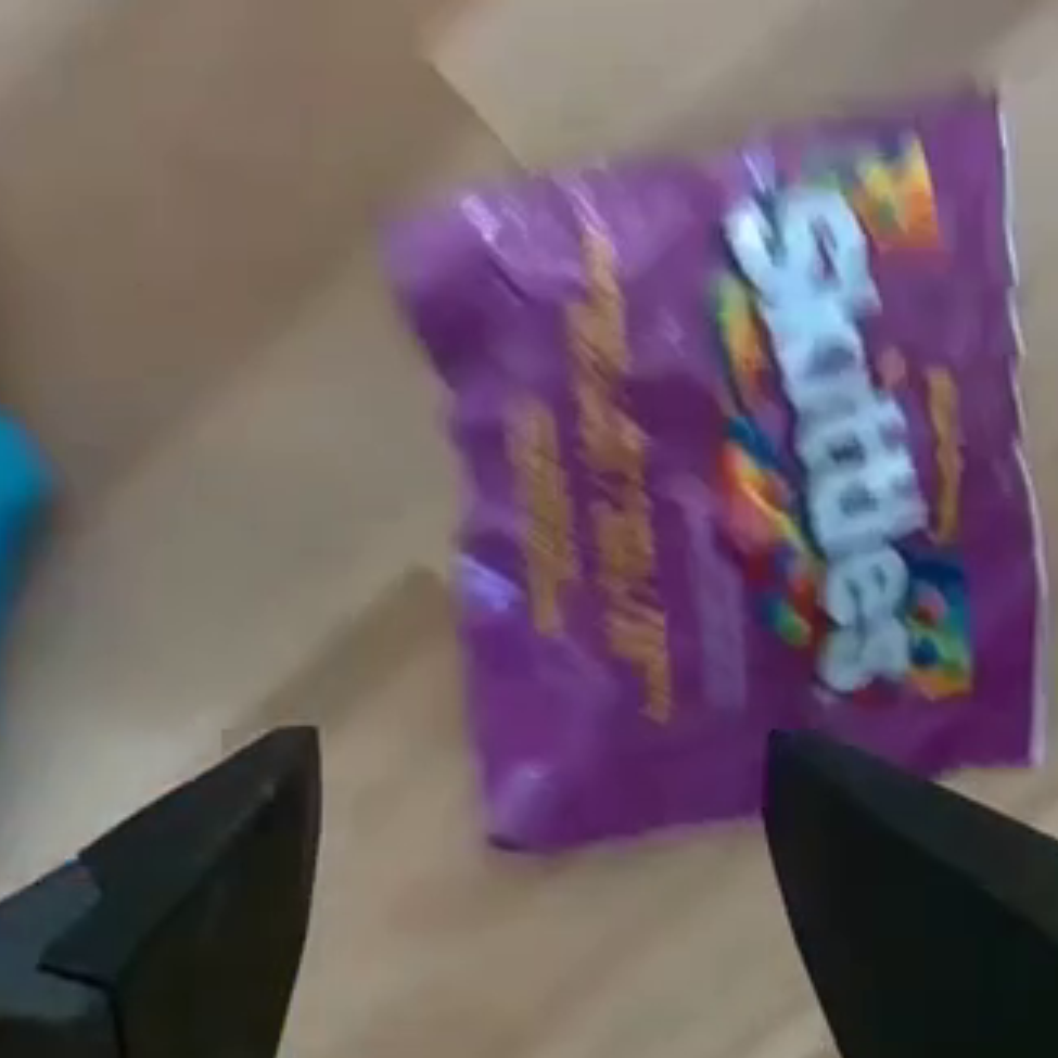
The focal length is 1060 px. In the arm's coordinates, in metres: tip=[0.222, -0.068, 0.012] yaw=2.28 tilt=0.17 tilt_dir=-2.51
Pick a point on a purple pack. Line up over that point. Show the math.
Purple pack: pixel (750, 636)
Where the gripper would land: (537, 698)
Error right in the picture ≈ 0.028 m
Error up in the picture ≈ 0.008 m
Picture right, in the arm's axes = (cos(yaw), sin(yaw)) = (cos(2.28), sin(2.28)) = (-0.651, 0.759)
Picture up, in the arm's axes = (-sin(yaw), cos(yaw)) = (-0.759, -0.651)
Move = error right × picture right + error up × picture up = 0.028 × (-0.651, 0.759) + 0.008 × (-0.759, -0.651) = (-0.024, 0.016) m
New position = tip + move = (0.222, -0.068) + (-0.024, 0.016) = (0.198, -0.052) m
Distance to move = √((-0.024)² + 0.016²) = 0.029 m
Already lined up (within 0.02 m)? 0.029 ≥ 0.02, so no
